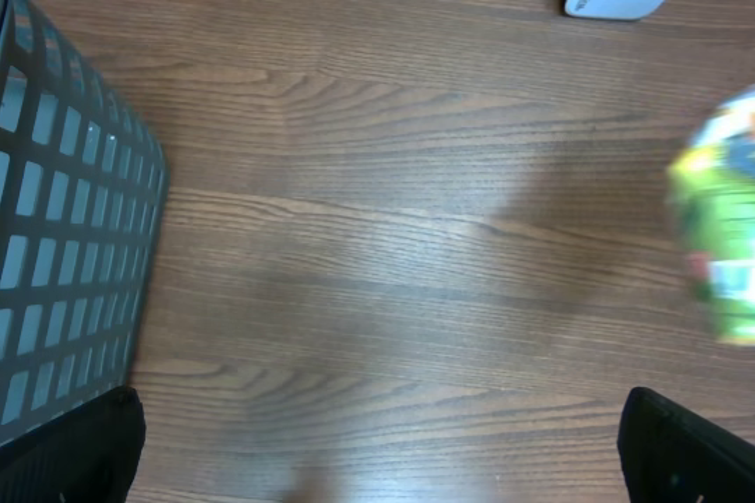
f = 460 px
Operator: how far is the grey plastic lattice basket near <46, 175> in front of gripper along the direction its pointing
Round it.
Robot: 15 cm
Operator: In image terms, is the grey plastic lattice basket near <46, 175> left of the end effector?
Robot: yes
